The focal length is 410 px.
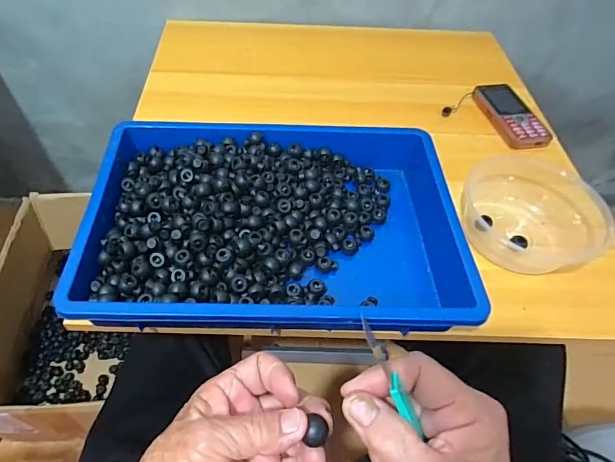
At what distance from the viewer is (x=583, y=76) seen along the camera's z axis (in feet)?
3.131

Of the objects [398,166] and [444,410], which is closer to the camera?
[444,410]

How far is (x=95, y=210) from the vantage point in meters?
0.389

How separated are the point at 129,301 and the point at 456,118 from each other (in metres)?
0.514

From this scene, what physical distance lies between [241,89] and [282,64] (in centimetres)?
13.8

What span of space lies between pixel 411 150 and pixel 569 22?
59.5 centimetres

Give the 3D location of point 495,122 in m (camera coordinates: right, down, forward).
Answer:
(0.265, -0.154, 0.615)

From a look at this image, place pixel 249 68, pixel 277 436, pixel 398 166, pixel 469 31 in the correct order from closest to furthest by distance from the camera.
pixel 277 436, pixel 398 166, pixel 249 68, pixel 469 31

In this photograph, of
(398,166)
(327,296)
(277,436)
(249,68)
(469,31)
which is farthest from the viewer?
(469,31)

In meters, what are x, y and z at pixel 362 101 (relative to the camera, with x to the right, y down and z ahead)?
(0.082, -0.197, 0.641)

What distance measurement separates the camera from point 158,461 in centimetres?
22.6

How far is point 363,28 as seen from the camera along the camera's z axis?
80.4 cm

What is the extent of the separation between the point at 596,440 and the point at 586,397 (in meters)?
0.507

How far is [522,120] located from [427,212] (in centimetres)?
25.3

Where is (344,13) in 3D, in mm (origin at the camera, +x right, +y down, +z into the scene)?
(66, -405, 780)

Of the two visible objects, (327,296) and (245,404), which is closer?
(245,404)

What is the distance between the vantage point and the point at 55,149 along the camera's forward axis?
0.963m

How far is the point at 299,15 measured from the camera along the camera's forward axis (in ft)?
2.544

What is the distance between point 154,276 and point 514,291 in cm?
36.6

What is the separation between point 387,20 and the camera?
803 mm

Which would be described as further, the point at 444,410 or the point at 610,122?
the point at 610,122

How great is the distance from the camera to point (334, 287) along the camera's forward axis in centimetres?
42.8

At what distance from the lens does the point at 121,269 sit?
1.264ft
